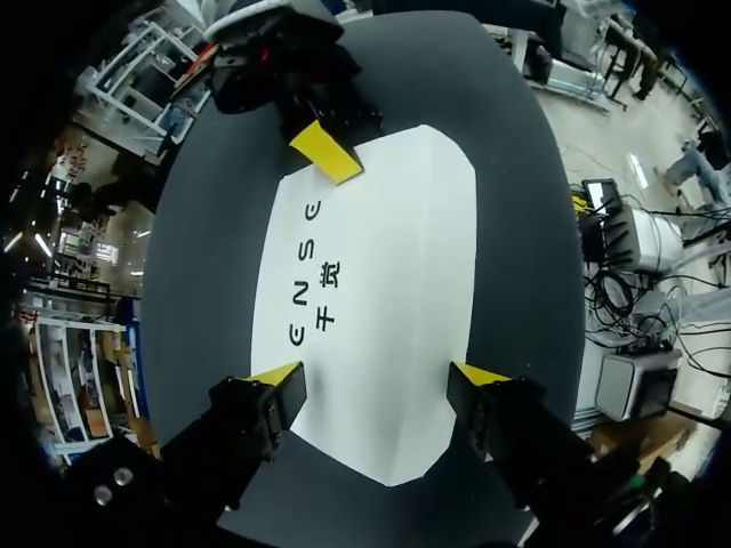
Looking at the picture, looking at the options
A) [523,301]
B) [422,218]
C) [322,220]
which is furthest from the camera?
[523,301]

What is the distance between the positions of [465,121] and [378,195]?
16.9cm

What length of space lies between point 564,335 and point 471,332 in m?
0.09

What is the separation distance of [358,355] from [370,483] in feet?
0.56

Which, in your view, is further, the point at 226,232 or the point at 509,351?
the point at 226,232

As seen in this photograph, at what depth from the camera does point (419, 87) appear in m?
0.22

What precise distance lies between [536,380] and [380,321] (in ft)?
0.48

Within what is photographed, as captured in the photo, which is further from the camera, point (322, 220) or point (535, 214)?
point (535, 214)

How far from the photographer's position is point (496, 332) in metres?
0.17

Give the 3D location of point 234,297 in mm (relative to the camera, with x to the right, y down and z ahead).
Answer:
(-160, 17, 241)

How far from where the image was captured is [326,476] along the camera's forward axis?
7.30 inches

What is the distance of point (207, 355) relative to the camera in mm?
245

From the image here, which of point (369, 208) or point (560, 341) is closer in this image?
point (369, 208)

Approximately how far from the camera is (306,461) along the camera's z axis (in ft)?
0.63

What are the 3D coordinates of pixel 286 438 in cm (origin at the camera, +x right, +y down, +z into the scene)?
(-9.4, 16.5, 20.2)

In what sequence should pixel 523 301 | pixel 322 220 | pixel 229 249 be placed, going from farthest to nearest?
pixel 229 249, pixel 523 301, pixel 322 220

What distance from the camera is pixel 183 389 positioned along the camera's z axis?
25.8cm

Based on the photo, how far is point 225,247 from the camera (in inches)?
10.09

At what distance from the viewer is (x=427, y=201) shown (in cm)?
10.9

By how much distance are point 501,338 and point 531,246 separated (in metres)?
0.08

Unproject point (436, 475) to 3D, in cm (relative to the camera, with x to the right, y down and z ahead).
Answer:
(5.5, 17.4, 15.9)

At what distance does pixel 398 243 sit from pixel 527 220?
0.14m

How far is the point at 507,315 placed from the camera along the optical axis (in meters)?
0.17
